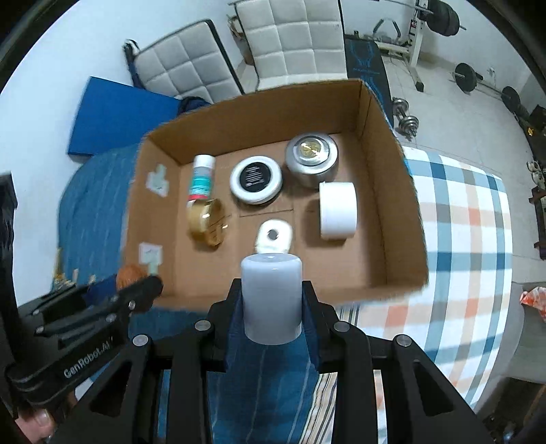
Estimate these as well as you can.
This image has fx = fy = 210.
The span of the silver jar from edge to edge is 60 mm.
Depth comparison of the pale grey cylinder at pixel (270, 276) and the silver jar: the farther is the silver jar.
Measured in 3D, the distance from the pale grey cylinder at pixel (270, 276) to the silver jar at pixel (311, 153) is 172 mm.
